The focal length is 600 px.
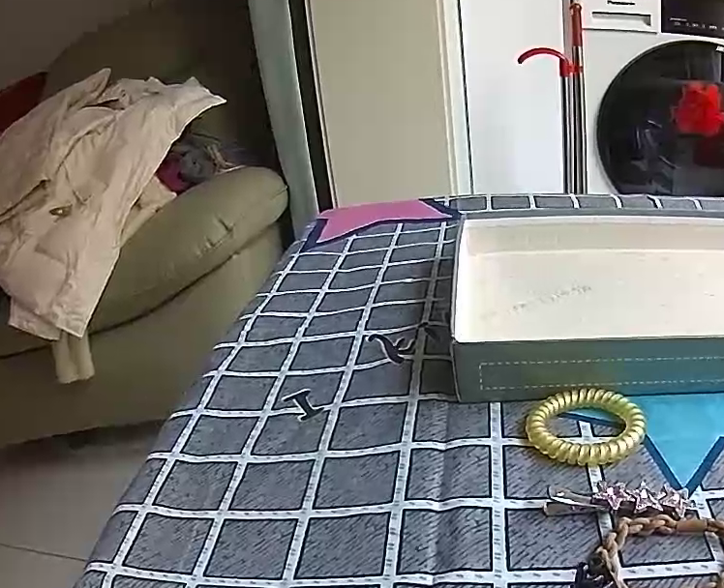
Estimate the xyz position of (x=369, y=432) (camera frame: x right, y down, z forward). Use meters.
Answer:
(0.003, 0.070, 0.296)

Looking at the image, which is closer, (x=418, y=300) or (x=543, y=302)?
(x=543, y=302)

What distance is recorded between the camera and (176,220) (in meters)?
1.07

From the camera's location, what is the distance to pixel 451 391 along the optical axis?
1.022 ft

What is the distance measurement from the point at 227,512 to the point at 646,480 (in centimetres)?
19.3

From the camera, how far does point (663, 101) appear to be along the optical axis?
1.25 meters

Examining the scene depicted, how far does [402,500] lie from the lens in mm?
245

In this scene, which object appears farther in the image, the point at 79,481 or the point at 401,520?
the point at 79,481

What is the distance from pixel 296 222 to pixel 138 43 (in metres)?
0.77

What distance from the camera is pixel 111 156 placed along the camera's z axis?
109.9 cm

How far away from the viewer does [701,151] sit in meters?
1.26

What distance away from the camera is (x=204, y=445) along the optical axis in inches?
12.43

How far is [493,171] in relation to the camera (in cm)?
149.9

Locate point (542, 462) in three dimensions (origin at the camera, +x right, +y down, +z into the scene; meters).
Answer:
(0.080, 0.075, 0.250)

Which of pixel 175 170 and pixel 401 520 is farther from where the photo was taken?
pixel 175 170

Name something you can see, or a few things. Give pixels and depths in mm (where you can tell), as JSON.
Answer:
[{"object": "braided bracelet", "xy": [674, 564]}, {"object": "empty grey-green tray", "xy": [693, 372], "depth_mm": 267}, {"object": "sofa", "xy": [168, 267], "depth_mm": 1026}, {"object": "yellow coil tie", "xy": [584, 426]}, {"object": "star clip", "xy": [625, 501], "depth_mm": 209}]

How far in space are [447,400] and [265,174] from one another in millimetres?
1070

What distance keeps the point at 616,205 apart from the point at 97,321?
91.6 centimetres
